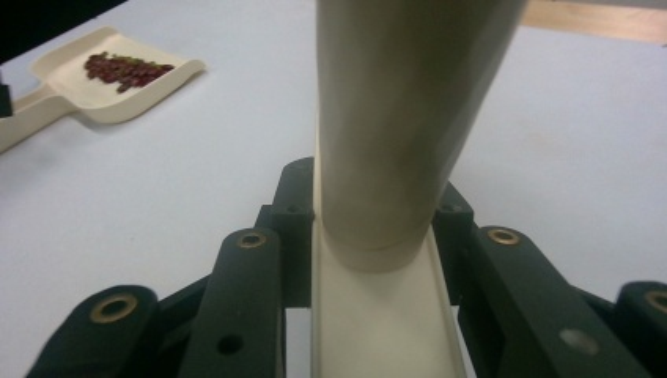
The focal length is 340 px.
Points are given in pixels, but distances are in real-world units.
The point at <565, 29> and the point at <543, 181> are 21.6 cm apart.
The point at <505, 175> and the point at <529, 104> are 6.8 cm apart.
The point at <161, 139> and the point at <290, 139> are 10.4 cm apart.
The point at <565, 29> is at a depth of 31.1 cm.
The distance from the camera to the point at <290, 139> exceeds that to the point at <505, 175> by 4.7 cm.
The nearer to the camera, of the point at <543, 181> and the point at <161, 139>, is the point at <543, 181>.
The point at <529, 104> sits 22.4 cm from the camera.
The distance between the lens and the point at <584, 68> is 24.0 cm.
